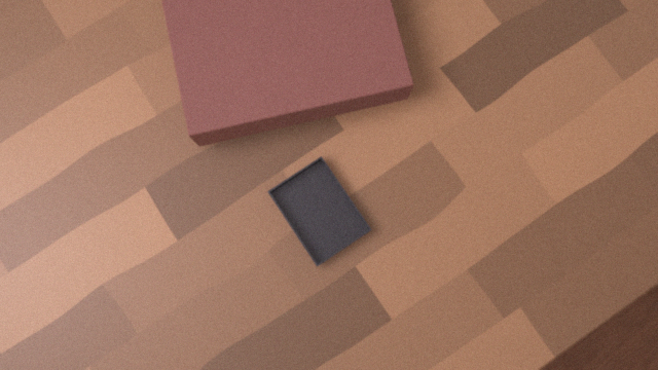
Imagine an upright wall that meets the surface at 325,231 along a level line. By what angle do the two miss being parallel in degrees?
About 90 degrees.
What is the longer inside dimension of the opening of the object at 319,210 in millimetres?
About 77mm.
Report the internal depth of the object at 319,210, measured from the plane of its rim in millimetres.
About 8mm.
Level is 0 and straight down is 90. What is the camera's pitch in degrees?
About 81 degrees.
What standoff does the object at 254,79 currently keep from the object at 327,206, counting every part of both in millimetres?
About 36mm.
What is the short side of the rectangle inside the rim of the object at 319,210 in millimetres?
About 55mm.
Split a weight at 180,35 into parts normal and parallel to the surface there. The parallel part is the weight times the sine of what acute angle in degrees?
About 0 degrees.
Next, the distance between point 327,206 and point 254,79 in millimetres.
About 128mm.
